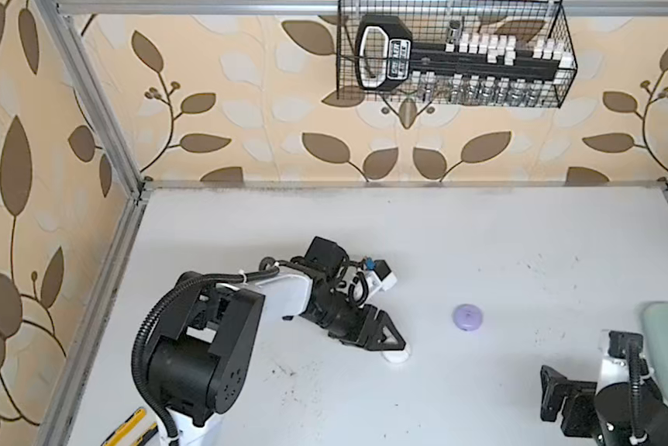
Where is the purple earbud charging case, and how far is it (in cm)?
(467, 317), 100.0 cm
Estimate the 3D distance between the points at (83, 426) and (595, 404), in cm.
77.2
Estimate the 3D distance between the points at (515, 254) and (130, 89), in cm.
80.9
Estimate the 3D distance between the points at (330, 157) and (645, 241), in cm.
66.0
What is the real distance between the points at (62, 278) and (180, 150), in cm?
35.2
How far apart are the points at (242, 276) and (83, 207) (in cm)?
59.9
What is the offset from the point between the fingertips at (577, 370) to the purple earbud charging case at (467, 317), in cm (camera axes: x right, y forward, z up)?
-11.7, 20.9, 4.6
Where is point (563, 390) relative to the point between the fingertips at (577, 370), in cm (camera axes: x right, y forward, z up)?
-4.8, -8.5, -0.6
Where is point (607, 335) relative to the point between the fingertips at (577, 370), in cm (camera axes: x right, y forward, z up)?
0.1, -9.9, 6.4
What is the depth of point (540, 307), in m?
1.041
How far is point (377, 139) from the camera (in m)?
1.173
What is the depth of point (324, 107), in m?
1.105
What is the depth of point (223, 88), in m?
1.074
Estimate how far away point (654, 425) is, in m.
0.556
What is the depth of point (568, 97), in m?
0.880
